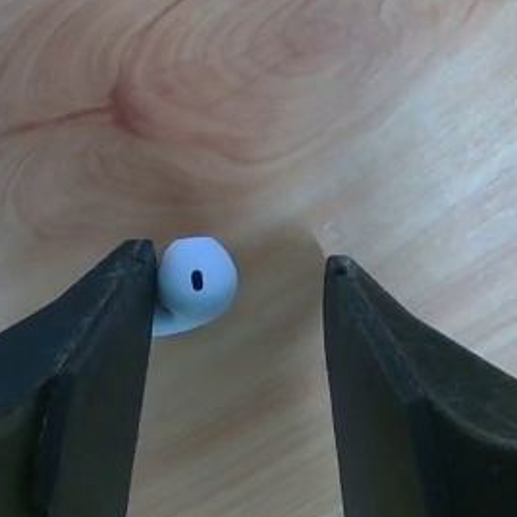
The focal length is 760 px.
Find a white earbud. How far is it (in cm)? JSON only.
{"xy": [195, 267], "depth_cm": 14.5}
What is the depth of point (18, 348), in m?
0.092
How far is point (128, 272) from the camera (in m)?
0.125
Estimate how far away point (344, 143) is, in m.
0.153
